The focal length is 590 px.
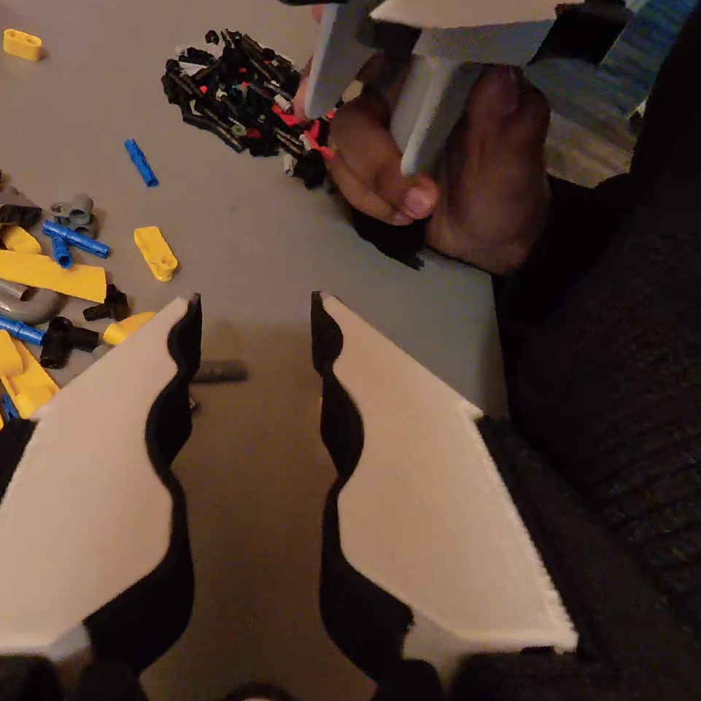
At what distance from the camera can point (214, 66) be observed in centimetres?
29.7

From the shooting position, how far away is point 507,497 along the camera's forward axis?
8.5cm

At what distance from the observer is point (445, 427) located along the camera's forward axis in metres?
0.096

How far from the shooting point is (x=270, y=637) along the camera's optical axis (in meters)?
0.164

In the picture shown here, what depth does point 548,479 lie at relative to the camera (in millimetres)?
89

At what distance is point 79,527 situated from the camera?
7.1cm

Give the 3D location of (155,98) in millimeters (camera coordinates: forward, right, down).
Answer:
(274, -97, -121)

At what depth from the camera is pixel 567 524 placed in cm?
8.2

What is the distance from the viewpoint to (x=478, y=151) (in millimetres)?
245

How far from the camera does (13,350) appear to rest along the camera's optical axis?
16.2 cm
